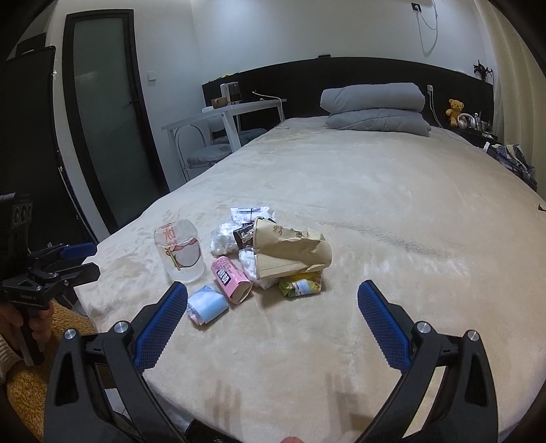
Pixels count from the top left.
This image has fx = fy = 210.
[request] A pointer held at the crumpled blue-and-white wrapper should indicate the green packet located at <300, 286>. Which way in the image does it aim horizontally, right or left?
[reply] right
[request] If the arm picks up the green packet located at <300, 286> and sets it down on the crumpled blue-and-white wrapper, is its sideways motion in the image rightward?
[reply] no
